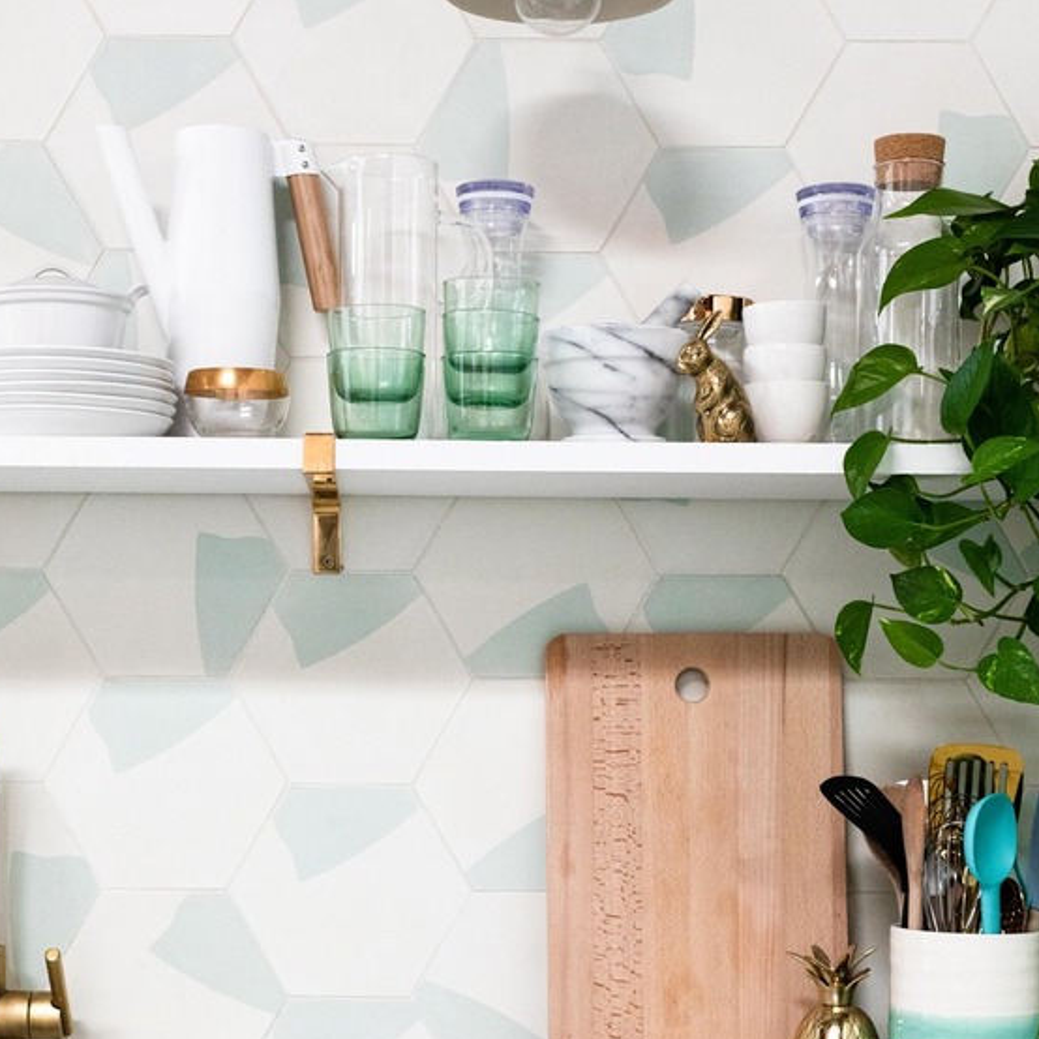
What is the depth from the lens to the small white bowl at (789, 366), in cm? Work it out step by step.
Opposite edges: (742, 364), (826, 361)
Real span parallel to the image plane: about 7.2 cm
Span in pixels = sqrt((826 - 742)^2 + (364 - 361)^2) = 84 px
Focal length: about 1830 px
Depth = focal length * real span / span in pixels = 1830 * 7.2 / 84 = 156.9 cm
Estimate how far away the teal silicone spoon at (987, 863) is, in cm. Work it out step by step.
Opposite edges: (990, 793), (990, 935)
Real span parallel to the image plane: about 11.8 cm
Span in pixels = 935 - 793 = 142 px
Depth = focal length * real span / span in pixels = 1830 * 11.8 / 142 = 152.1 cm
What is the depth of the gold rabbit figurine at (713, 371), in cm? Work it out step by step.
Opposite edges: (706, 310), (743, 444)
Real span parallel to the image plane: about 11.9 cm
Span in pixels = sqrt((743 - 706)^2 + (444 - 310)^2) = 139 px
Depth = focal length * real span / span in pixels = 1830 * 11.9 / 139 = 156.7 cm
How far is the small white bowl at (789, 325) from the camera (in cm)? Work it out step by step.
Opposite edges: (742, 322), (825, 321)
Real span parallel to the image plane: about 7.2 cm
Span in pixels = sqrt((825 - 742)^2 + (322 - 321)^2) = 83 px
Depth = focal length * real span / span in pixels = 1830 * 7.2 / 83 = 158.7 cm
